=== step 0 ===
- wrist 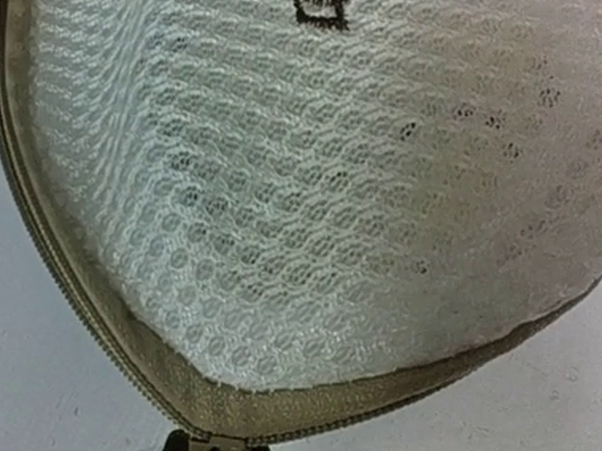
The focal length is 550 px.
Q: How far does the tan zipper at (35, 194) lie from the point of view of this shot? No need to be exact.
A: 0.10 m.
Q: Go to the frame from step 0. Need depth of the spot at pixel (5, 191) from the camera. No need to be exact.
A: 0.30 m.
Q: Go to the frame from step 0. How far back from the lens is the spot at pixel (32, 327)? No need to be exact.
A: 0.26 m.
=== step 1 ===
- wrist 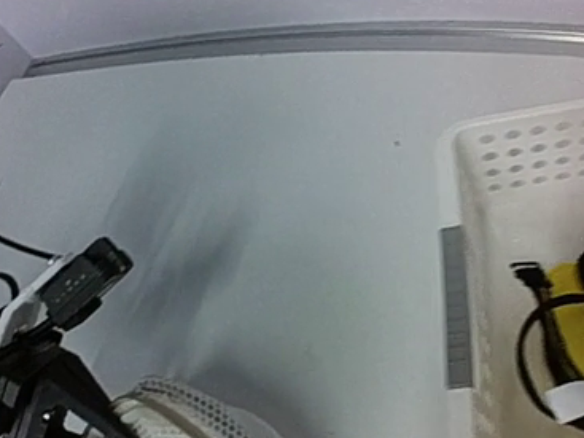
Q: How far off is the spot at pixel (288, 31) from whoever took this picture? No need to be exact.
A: 0.55 m.
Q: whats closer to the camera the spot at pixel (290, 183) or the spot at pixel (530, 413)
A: The spot at pixel (530, 413).
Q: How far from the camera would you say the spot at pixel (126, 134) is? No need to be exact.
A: 0.55 m.
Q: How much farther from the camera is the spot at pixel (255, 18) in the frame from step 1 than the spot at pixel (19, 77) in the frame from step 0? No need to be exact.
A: 0.46 m.
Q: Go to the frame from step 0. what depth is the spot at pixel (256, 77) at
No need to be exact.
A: 0.09 m.
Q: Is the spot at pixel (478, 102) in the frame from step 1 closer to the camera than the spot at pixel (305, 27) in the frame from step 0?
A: No.
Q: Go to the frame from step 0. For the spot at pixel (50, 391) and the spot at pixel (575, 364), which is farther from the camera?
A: The spot at pixel (50, 391).
